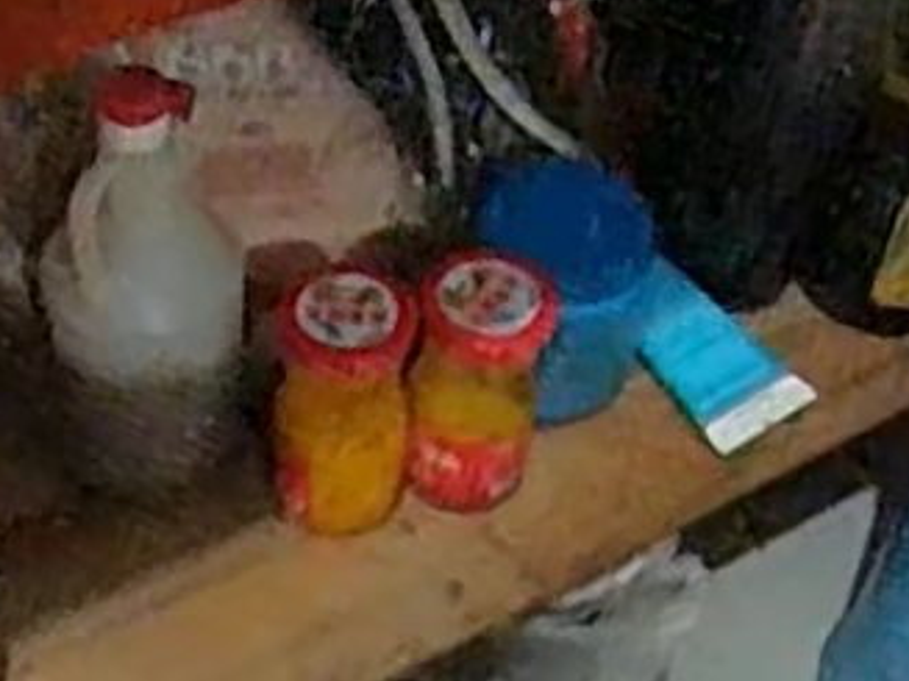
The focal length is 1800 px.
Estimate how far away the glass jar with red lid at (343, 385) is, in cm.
79.6
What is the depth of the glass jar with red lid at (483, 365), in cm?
81.0
